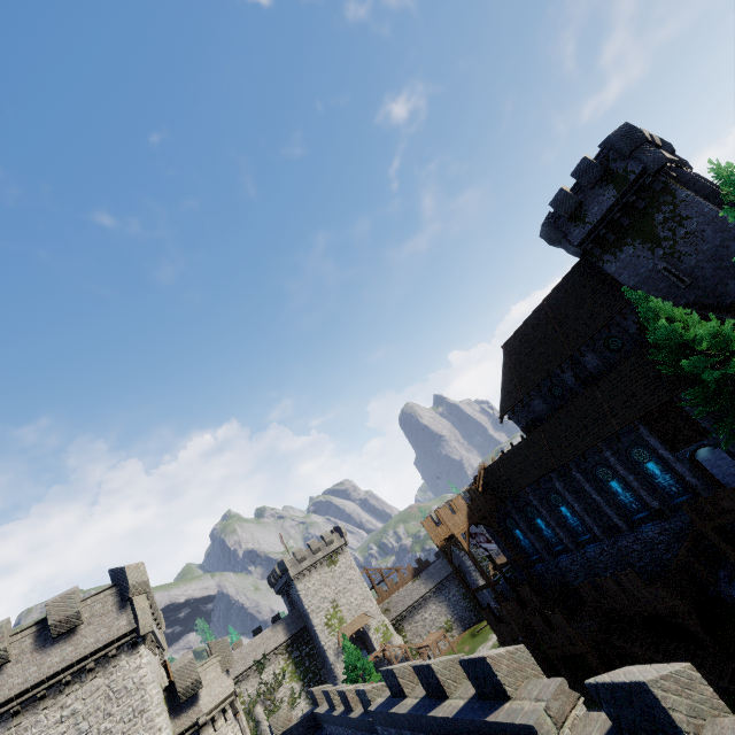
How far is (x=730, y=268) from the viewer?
69.5ft

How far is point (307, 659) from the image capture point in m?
51.1

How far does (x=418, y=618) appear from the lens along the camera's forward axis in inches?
2279

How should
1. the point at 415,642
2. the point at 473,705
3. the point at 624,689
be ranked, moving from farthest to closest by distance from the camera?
the point at 415,642
the point at 473,705
the point at 624,689

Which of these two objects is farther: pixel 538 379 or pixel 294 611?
pixel 294 611

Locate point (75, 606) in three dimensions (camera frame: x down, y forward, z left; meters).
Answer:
(13.26, 20.34, 16.18)

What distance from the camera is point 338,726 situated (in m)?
19.3

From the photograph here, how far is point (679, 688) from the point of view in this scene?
6.22m

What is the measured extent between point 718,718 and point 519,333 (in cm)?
3188

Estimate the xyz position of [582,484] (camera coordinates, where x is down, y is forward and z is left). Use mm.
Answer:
(8718, 27484, -16104)

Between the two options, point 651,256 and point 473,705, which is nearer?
point 473,705

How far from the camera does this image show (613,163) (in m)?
23.8

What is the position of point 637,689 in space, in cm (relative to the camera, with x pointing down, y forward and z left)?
(544, 621, -457)

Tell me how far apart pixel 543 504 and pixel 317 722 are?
2234cm

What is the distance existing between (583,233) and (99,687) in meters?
40.1

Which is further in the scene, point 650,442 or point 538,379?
point 538,379

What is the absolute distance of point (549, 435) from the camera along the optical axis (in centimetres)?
3009

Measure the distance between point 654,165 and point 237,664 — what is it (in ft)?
219

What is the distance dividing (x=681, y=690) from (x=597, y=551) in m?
26.0

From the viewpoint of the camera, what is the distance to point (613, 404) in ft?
82.9

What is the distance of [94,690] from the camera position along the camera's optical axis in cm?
1928

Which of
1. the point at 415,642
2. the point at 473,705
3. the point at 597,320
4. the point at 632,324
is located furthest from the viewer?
the point at 415,642

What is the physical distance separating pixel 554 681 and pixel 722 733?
3311mm
